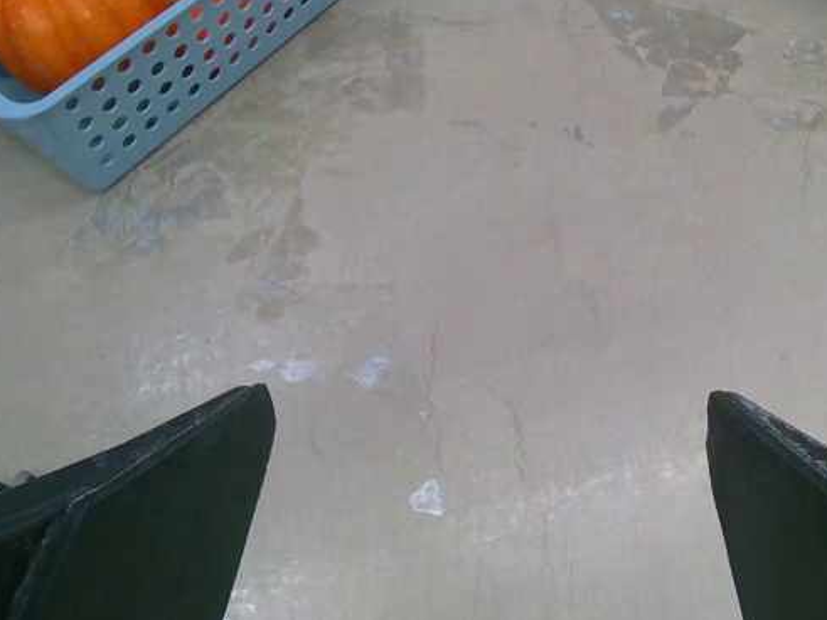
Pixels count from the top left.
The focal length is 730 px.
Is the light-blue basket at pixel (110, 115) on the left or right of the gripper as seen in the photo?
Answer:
Easy: left.
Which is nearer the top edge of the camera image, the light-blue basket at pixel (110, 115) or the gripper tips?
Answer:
The light-blue basket at pixel (110, 115) is nearer the top of the camera image than the gripper tips.
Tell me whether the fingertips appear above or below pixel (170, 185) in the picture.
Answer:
In the picture, the fingertips are below pixel (170, 185).
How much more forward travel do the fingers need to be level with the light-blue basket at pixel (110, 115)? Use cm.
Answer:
21.6cm forward.
